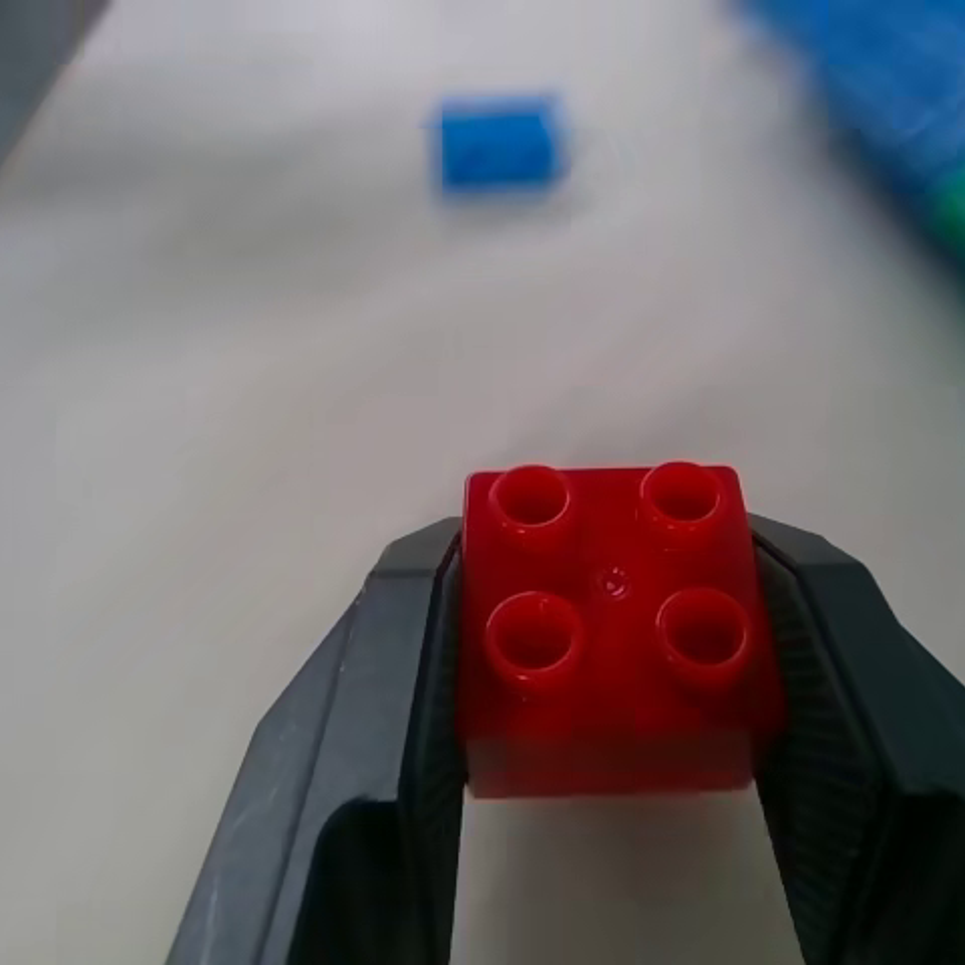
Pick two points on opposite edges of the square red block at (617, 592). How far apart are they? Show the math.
True size ≈ 3.4 cm
Endpoints: (616, 470), (621, 795)
Apparent size = sqrt((621 - 616)^2 + (795 - 470)^2) = 325 px
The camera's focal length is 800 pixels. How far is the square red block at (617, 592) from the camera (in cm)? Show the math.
Distance = focal length * true size / apparent size = 800 * 3.4 / 325 = 8.4 cm
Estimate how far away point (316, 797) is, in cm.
5.8
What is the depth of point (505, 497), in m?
0.085
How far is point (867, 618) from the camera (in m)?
0.069
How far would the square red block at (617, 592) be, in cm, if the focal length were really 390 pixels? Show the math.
Distance = focal length * true size / apparent size = 390 * 3.4 / 325 = 4.1 cm
